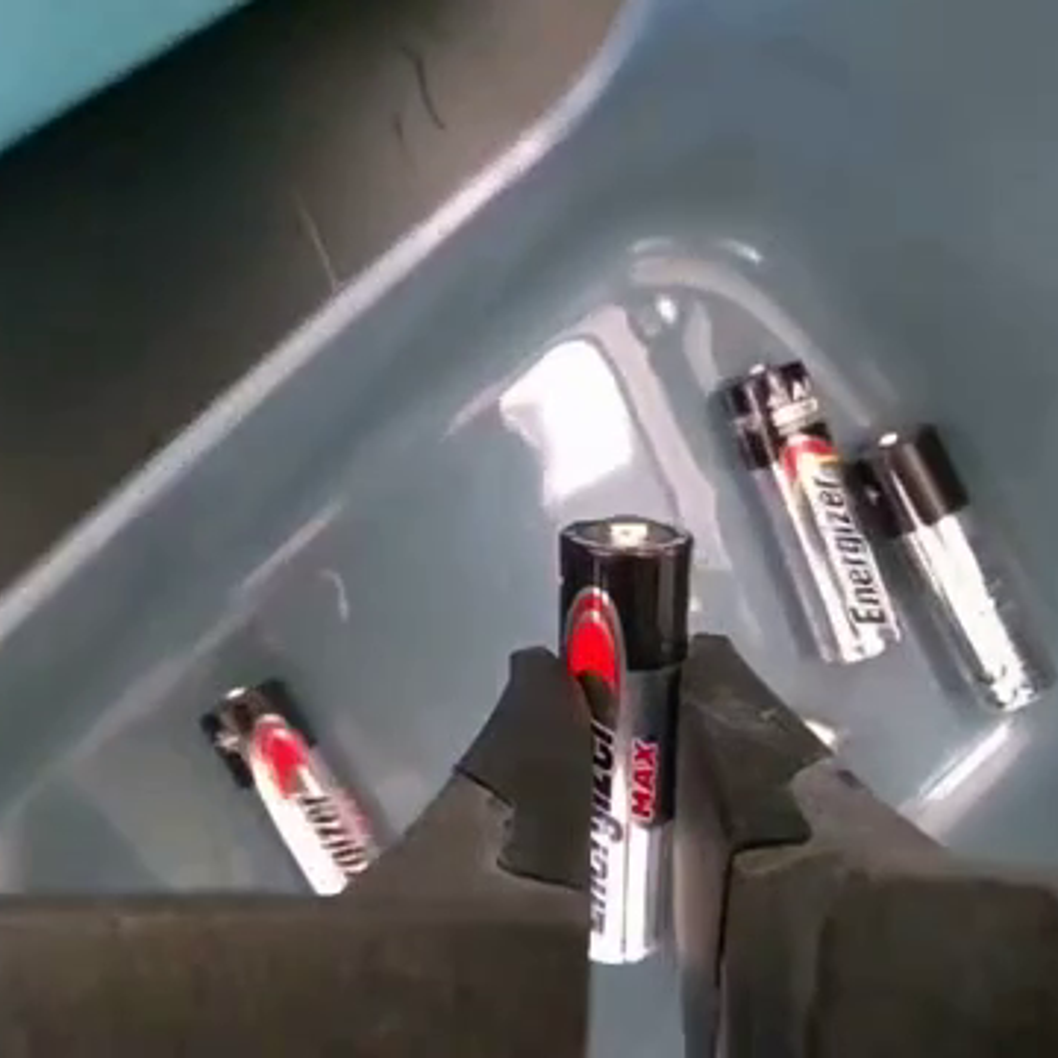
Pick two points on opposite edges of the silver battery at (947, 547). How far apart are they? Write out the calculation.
Physical size ≈ 5.1 cm
Endpoints: (885, 433), (1032, 702)
Apparent size = √((1032 - 885)² + (702 - 433)²) = 307 px
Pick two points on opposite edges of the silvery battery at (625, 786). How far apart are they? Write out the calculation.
Physical size ≈ 4.2 cm
Endpoints: (625, 518), (625, 962)
Apparent size = 962 - 518 = 444 px
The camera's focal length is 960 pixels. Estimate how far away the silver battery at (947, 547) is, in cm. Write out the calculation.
Distance from the camera = focal length × physical size / apparent size = 960 × 5.1 / 307 = 15.9 cm
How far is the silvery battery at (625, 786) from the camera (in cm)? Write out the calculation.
Distance from the camera = focal length × physical size / apparent size = 960 × 4.2 / 444 = 9.1 cm
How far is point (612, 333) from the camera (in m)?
0.159
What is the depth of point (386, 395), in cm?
15.6
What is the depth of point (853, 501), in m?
0.157
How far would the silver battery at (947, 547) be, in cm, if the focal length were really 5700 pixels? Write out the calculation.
Distance from the camera = focal length × physical size / apparent size = 5700 × 5.1 / 307 = 94.7 cm
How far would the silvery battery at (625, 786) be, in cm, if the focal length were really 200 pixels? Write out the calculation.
Distance from the camera = focal length × physical size / apparent size = 200 × 4.2 / 444 = 1.9 cm
